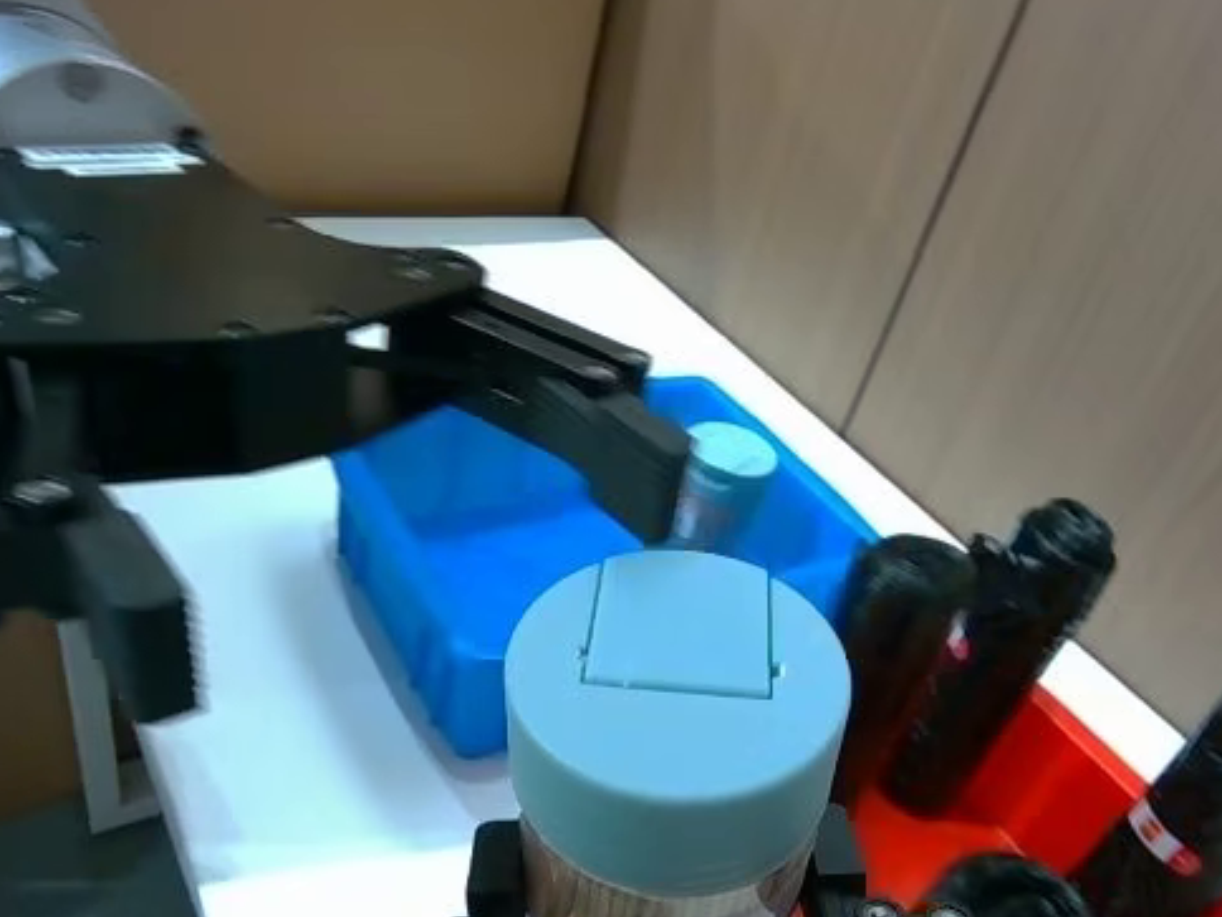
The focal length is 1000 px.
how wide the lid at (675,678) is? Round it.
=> 4 cm
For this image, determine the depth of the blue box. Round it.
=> 55 cm
